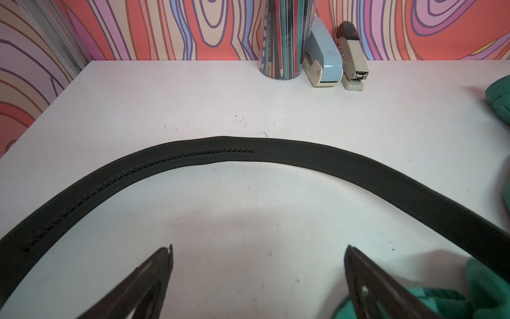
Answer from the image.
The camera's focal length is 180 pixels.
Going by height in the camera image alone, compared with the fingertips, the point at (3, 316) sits lower.
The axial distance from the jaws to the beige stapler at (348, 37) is 13 inches.
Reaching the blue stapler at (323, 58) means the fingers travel 4 inches to the right, 4 inches up and 11 inches forward.
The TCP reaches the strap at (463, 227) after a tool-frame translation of 7 inches to the right, 1 inch down and 2 inches forward.
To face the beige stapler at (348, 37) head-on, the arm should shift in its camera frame up.
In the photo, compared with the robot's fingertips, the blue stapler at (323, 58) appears higher.
